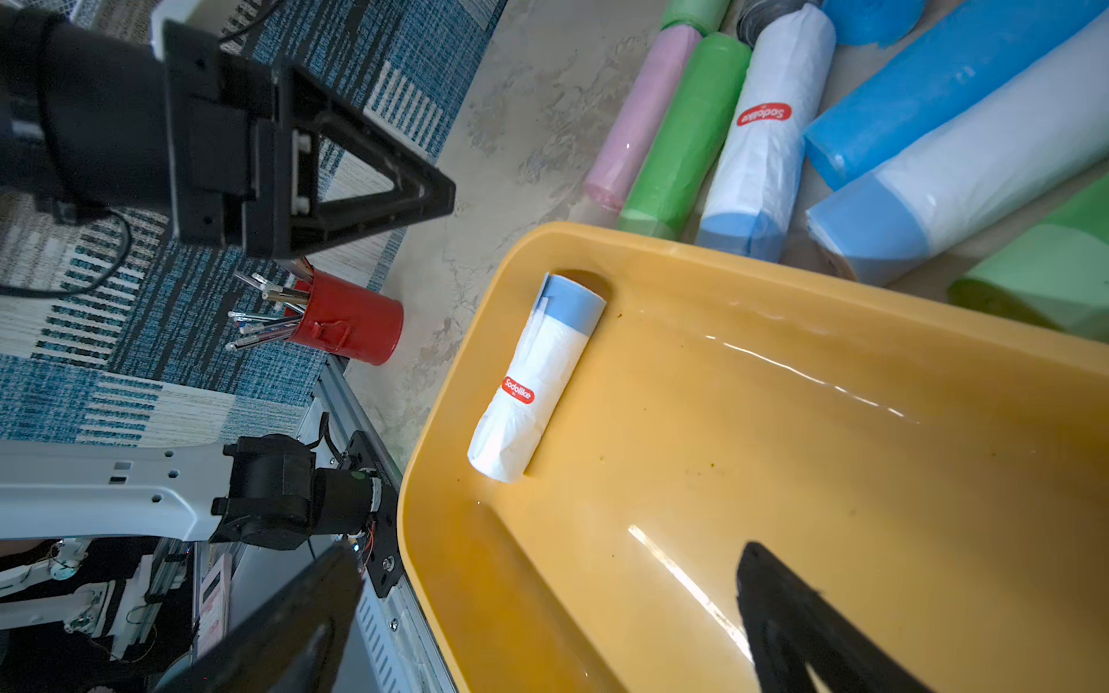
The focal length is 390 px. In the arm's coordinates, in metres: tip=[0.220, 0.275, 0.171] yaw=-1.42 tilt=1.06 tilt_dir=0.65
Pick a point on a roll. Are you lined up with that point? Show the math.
Roll: at (533, 377)
Spot straight below the gripper: (743, 545)
Gap right in the picture ~ -0.114 m
Gap up in the picture ~ 0.100 m
Picture right, in the arm's axes = (cos(yaw), sin(yaw)) = (cos(-1.42), sin(-1.42)) = (0.150, -0.989)
Picture up, in the arm's axes = (-sin(yaw), cos(yaw)) = (0.989, 0.150)
Move = gap right * picture right + gap up * picture up = -0.114 * (0.150, -0.989) + 0.100 * (0.989, 0.150) = (0.082, 0.128) m
Target = tip + move = (0.220, 0.275) + (0.082, 0.128) = (0.302, 0.403) m
Length of the move = sqrt(0.082**2 + 0.128**2) = 0.152 m
Lined up (within 0.02 m)? 0.152 >= 0.02, so no
